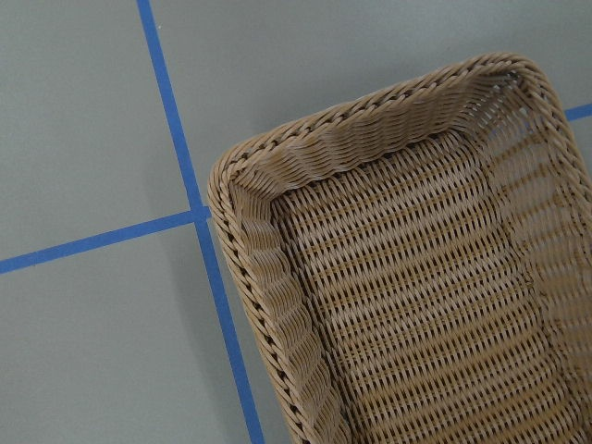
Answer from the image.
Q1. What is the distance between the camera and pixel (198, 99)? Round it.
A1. Looks like 35 cm.

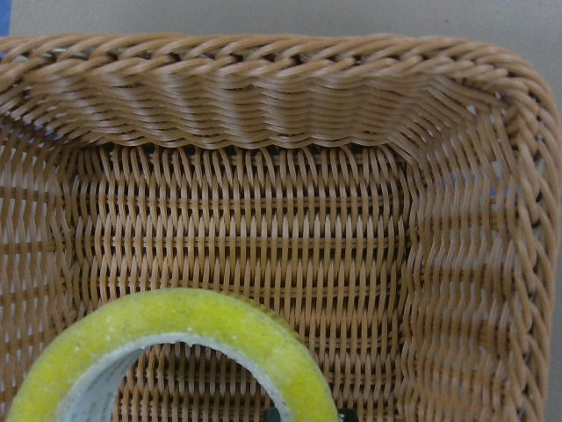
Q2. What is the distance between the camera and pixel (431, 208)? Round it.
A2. Looks like 19 cm.

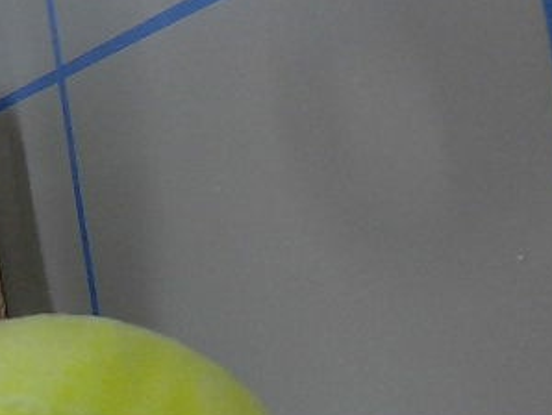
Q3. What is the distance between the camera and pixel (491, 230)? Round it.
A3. Looks like 37 cm.

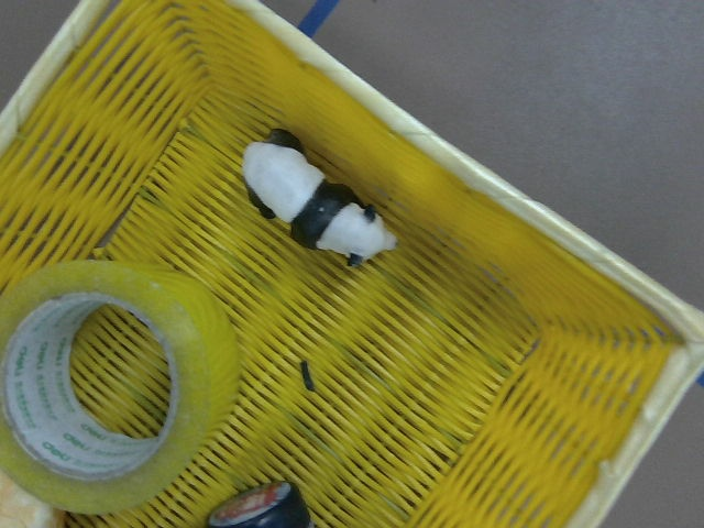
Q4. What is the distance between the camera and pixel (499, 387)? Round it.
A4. Looks like 25 cm.

